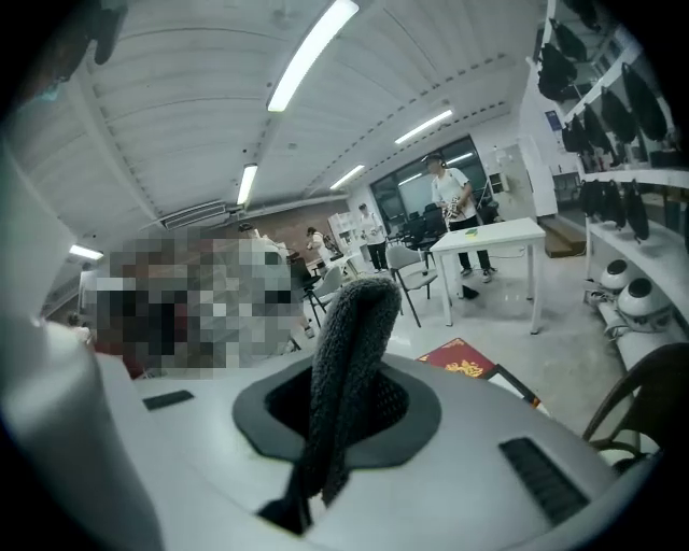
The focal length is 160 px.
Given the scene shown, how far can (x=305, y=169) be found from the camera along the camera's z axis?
3.40 meters

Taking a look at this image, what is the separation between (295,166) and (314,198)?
192.8cm

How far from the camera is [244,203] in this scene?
344.9 cm

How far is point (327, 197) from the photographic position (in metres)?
5.20

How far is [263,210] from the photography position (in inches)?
154.59

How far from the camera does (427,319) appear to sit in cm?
156.1

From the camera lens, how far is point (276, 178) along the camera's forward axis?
3236 millimetres

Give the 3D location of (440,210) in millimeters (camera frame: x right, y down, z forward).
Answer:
(2420, -1479, 3567)

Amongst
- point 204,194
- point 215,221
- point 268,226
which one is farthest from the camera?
point 268,226

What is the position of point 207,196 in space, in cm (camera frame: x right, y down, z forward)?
(-274.2, -147.2, 252.1)

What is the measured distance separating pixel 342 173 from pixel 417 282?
13.294ft

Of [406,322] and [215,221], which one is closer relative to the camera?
[406,322]

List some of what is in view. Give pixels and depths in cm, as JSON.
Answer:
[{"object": "dark grey knitted cloth", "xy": [347, 372], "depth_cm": 7.0}]

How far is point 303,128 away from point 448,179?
87.33 inches

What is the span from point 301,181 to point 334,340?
471.9 centimetres

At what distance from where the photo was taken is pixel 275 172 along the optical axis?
298.9 centimetres

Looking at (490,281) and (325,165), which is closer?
(490,281)

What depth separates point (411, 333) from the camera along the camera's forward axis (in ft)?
4.82
